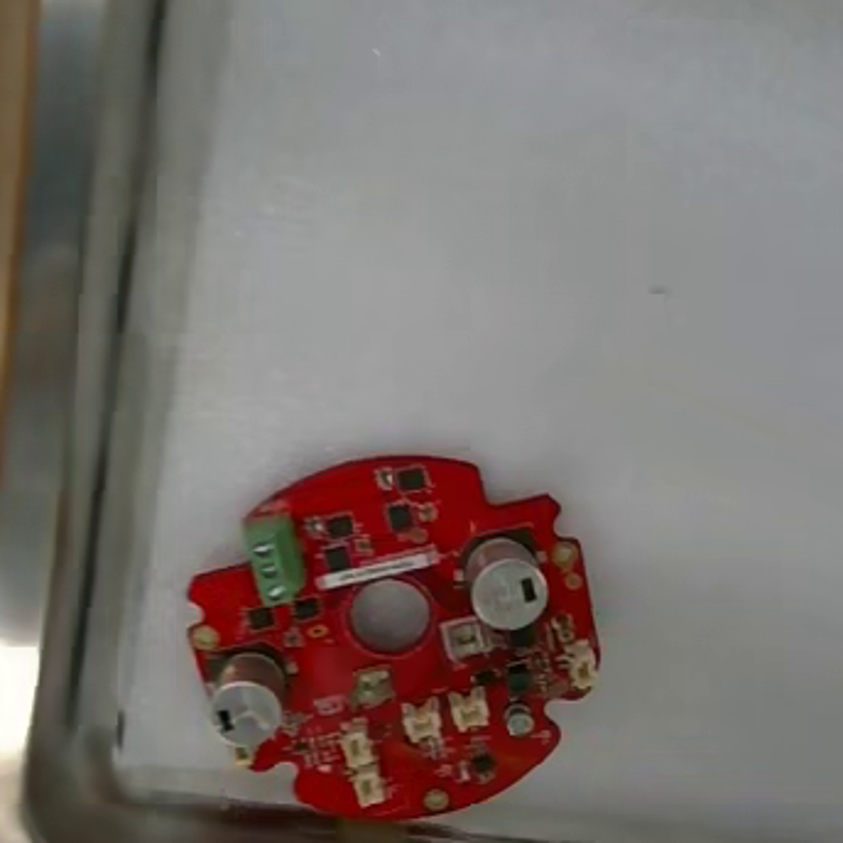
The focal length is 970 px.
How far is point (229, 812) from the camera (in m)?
0.245
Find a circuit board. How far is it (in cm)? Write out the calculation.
Pixel: (395, 638)
Edge pixels: (199, 671), (588, 606)
Size in the image = sqrt((588 - 199)^2 + (671 - 606)^2) = 394 px
Real size ≈ 9.1 cm
Depth = focal length * real size / size in the image = 970 * 9.1 / 394 = 22.4 cm
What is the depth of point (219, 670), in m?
0.220
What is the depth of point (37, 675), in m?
0.197
